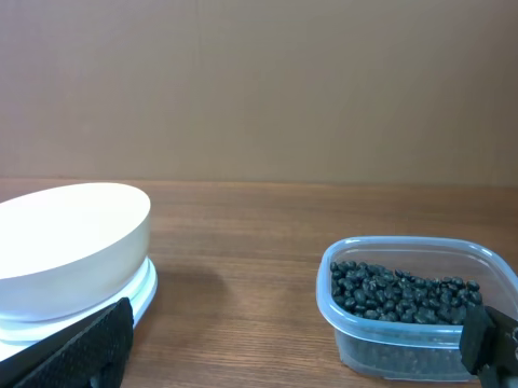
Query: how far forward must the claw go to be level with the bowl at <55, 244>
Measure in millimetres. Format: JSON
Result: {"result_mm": 246}
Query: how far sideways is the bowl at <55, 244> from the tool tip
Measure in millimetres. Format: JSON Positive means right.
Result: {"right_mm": -271}
